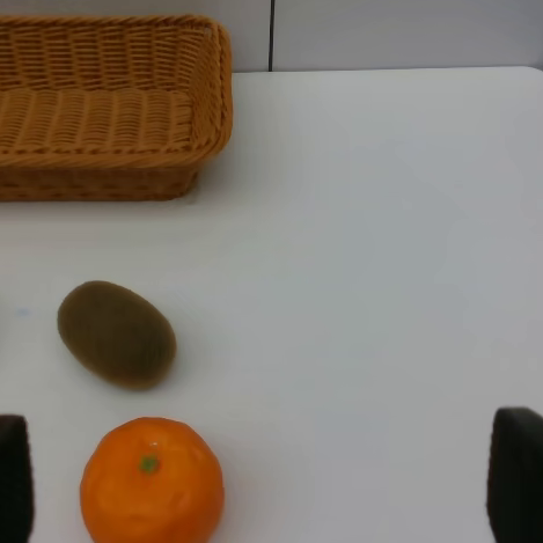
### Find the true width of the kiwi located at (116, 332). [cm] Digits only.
5.5

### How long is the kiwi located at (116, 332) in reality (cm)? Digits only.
8.1

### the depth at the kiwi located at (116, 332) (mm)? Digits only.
415

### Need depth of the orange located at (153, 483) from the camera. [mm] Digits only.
337

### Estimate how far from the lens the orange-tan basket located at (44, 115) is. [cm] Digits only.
61.7

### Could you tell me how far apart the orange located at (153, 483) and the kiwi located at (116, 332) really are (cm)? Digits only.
10.6

